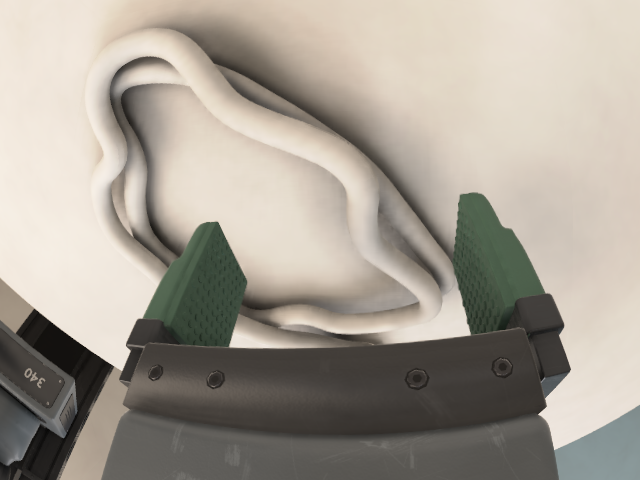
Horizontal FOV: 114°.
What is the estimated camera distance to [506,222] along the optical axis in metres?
0.165

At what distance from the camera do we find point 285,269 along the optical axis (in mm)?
205

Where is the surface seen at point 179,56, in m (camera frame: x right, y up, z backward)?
(-0.057, 0.075, -0.108)

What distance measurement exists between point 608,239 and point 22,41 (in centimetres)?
42.3

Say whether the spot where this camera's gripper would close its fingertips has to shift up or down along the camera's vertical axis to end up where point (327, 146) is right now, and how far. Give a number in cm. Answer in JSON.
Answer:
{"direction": "up", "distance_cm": 3.7}

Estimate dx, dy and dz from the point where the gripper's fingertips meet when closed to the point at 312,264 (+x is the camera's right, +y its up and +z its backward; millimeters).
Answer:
(-13, -14, -69)

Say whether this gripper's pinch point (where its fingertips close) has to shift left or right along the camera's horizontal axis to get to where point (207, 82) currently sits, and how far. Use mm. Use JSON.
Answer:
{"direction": "left", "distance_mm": 53}

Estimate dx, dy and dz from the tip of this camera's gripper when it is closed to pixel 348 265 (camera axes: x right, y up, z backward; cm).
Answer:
(0.9, -1.4, -6.6)

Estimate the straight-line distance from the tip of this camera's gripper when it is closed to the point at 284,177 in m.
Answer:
0.057

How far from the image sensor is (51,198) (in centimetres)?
19.6

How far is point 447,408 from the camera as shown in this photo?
5.1 centimetres

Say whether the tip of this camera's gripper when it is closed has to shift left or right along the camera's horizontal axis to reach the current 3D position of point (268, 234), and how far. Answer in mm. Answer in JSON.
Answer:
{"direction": "left", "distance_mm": 39}

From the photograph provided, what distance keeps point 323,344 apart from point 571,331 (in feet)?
0.714

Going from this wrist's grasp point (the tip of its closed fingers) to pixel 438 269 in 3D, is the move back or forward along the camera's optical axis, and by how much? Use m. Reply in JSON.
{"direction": "forward", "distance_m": 0.042}

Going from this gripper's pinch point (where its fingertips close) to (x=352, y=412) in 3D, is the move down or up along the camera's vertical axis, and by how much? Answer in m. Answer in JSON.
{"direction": "down", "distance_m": 0.031}

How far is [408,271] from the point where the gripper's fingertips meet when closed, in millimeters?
52

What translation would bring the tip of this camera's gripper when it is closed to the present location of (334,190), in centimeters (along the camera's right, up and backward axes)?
(-0.1, 2.7, -3.7)

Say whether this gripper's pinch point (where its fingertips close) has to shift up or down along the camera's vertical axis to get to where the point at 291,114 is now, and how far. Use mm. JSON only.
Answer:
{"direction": "up", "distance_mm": 57}

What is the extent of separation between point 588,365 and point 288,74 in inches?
15.22

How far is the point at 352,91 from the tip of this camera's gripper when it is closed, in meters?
0.070
